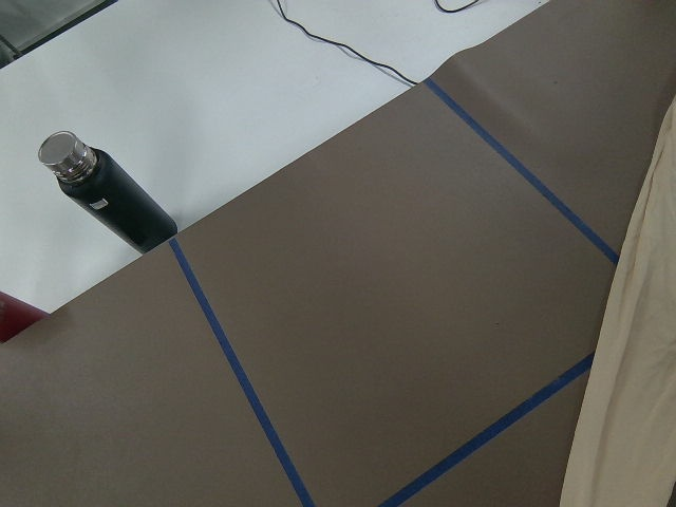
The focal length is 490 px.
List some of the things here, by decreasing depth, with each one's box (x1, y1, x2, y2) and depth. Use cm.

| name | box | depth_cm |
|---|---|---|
| red object | [0, 292, 49, 342] | 63.7 |
| black thermos bottle | [38, 131, 177, 252] | 58.5 |
| beige cloth | [560, 101, 676, 507] | 44.5 |

